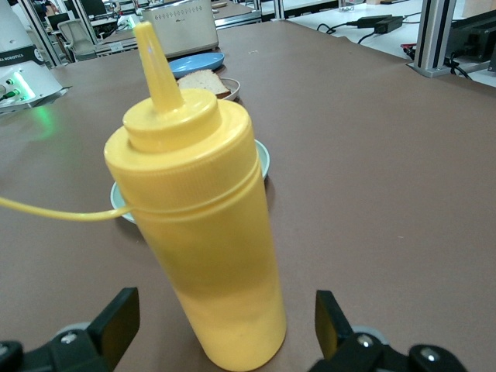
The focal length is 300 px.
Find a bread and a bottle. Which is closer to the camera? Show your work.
Bread: at (204, 79), depth ≈ 68.8 cm
Bottle: at (183, 163), depth ≈ 10.1 cm
Depths: 10.1 < 68.8
Closer: bottle
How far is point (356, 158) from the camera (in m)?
0.381
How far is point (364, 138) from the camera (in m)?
0.419
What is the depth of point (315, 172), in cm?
37.1
